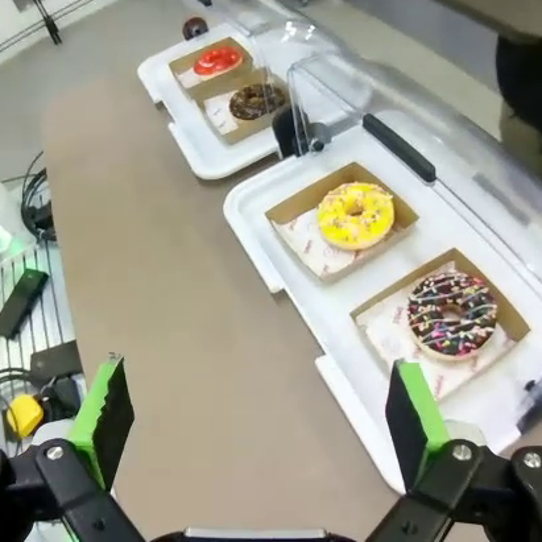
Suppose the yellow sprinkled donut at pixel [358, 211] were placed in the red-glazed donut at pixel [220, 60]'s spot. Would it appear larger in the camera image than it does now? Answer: no
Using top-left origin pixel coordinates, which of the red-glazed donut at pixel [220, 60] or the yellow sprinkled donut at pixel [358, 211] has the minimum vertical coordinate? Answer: the red-glazed donut
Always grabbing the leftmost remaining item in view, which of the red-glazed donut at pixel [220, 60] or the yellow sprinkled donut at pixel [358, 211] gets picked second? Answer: the yellow sprinkled donut
